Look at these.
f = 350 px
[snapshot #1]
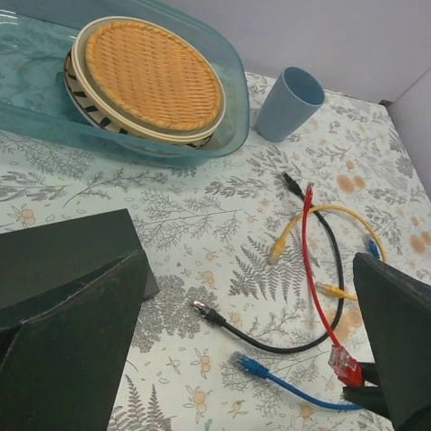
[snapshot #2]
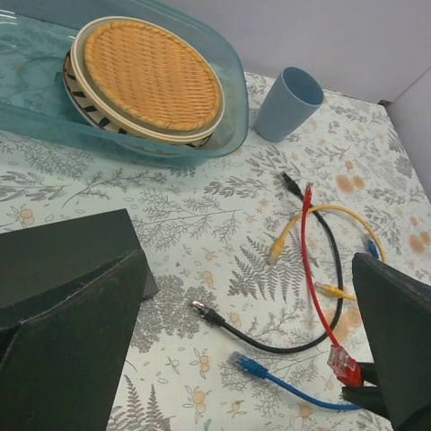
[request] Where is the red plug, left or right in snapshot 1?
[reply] right
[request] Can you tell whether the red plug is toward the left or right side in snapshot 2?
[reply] right
